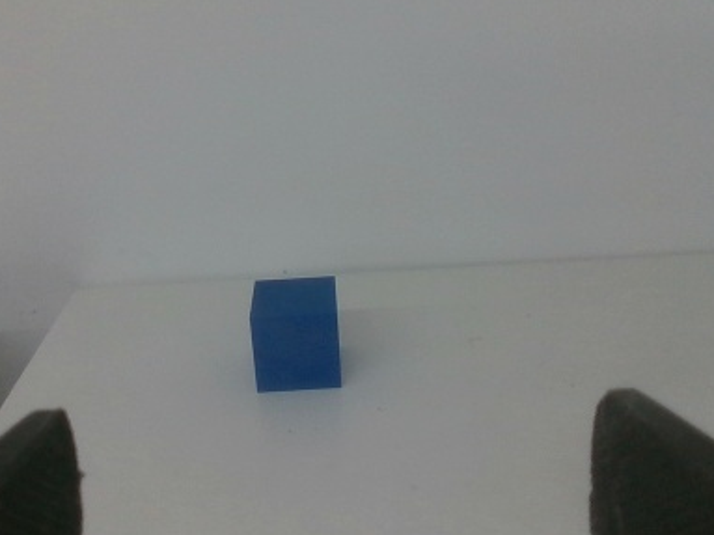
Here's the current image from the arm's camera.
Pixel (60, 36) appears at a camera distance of 582 mm.
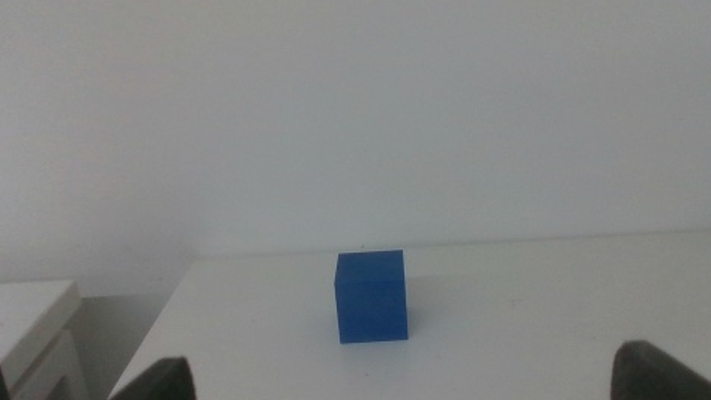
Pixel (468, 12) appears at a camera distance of 580 mm.
